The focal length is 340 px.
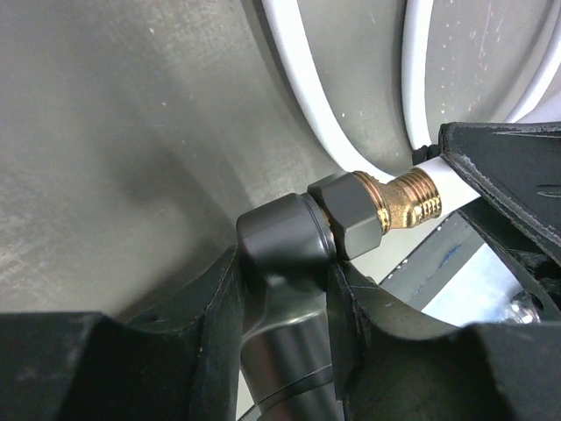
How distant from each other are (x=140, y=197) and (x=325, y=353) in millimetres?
109

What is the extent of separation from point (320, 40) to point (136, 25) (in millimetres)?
91

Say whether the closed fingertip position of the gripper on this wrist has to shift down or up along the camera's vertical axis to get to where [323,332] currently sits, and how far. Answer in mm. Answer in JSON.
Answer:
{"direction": "down", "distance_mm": 36}

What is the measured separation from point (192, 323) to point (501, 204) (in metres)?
0.109

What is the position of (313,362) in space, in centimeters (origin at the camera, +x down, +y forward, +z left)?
(6.5, 14.6, -1.2)

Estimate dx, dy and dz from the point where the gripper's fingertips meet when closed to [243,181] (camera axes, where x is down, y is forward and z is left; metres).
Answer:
(-0.035, 0.037, 0.024)

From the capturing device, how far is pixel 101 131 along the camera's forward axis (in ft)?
0.443

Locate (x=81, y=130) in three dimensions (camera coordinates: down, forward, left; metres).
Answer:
(-0.031, 0.131, 0.079)

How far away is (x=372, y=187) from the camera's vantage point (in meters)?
0.122

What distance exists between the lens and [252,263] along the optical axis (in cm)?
11.6

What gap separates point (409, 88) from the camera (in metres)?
0.221

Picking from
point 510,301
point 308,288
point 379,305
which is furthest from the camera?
point 510,301

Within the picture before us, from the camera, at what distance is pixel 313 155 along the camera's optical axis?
20.9cm

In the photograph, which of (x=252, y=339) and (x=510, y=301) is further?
(x=510, y=301)

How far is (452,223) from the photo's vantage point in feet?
1.229

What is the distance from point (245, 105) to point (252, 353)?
0.115 metres

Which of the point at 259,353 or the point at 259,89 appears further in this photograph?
the point at 259,89

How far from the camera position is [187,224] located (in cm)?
17.7

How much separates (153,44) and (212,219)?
0.088 metres

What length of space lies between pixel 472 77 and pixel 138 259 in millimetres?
282

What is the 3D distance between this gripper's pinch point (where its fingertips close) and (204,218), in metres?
0.057

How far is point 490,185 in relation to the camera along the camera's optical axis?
0.385 feet

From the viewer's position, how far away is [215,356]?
80mm

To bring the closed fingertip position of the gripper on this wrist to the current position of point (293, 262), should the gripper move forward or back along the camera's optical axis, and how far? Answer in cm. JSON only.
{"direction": "back", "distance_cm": 3.2}

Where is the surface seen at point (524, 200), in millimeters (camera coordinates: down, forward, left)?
(-4, 114, -81)

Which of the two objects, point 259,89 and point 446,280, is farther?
point 446,280

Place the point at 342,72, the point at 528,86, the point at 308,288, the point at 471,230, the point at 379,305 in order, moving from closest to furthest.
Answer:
the point at 379,305 < the point at 308,288 < the point at 342,72 < the point at 528,86 < the point at 471,230
